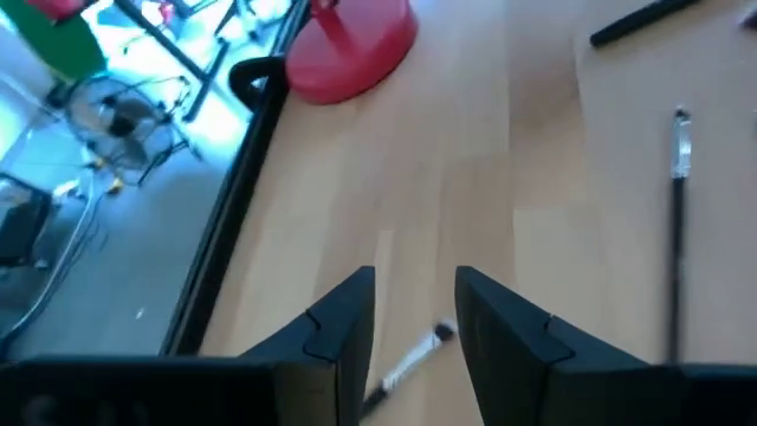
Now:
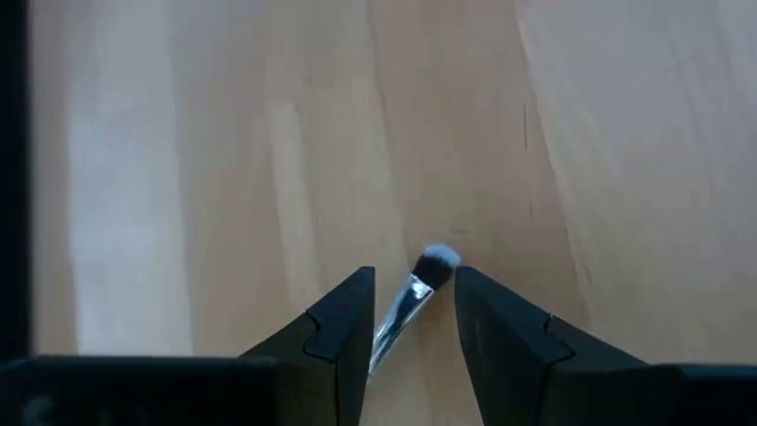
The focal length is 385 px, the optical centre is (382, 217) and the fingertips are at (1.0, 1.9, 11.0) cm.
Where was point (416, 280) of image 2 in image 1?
[433, 336]
